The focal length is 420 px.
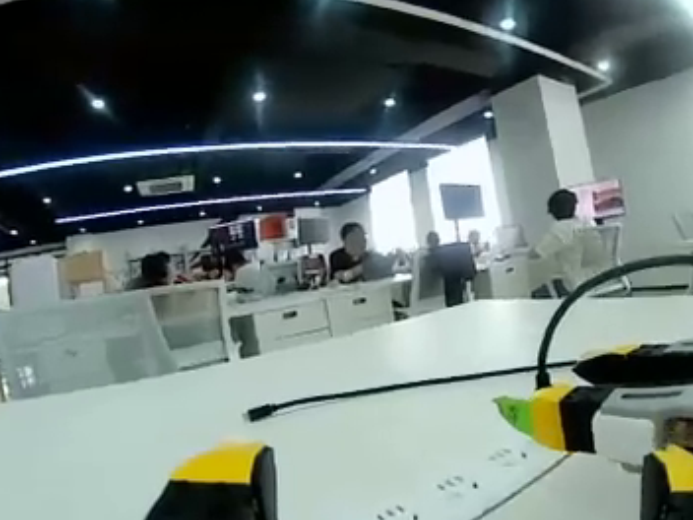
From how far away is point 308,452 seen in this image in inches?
12.26

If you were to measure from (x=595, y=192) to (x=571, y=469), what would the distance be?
3.928 m

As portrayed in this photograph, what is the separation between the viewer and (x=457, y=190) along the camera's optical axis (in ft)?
13.151

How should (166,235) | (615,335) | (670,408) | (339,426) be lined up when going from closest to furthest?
1. (670,408)
2. (339,426)
3. (615,335)
4. (166,235)

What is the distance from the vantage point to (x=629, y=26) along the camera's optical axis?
2.861 meters

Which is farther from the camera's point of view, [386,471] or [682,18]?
[682,18]

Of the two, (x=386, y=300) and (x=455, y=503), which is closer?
(x=455, y=503)

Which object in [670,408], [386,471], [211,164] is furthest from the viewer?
[211,164]

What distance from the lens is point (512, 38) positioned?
3.072m

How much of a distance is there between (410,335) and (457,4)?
3.152 metres

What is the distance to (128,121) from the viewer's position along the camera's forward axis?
3.990 meters

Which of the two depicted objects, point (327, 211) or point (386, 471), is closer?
point (386, 471)

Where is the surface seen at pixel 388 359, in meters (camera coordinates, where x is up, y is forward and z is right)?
(-0.139, 0.571, 0.056)

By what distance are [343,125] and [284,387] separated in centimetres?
511.8

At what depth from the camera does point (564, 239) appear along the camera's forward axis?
2.811 m

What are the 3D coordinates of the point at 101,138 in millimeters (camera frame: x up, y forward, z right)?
(1365, 4210, -3028)

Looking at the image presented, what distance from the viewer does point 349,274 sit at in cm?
335.6

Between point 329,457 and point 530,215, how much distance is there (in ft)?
14.047

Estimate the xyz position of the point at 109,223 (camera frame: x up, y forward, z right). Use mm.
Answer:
(539, 5858, -3855)

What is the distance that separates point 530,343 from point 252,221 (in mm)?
4676

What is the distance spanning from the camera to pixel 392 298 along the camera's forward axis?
2.636m

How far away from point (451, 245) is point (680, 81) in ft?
13.276

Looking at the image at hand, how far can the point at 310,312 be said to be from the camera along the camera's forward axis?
2.189 metres
